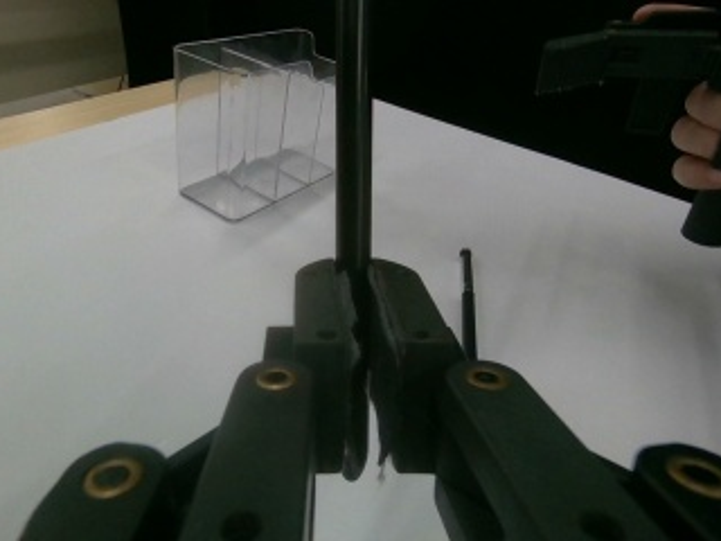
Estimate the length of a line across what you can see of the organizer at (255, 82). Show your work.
Actual size ≈ 12.4 cm
Opposite edges: (253, 35), (258, 211)
Size in pixels = √((258 - 253)² + (211 - 35)²) = 176 px
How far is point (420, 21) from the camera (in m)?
0.813
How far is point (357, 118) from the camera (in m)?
0.086
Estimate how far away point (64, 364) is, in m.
0.221
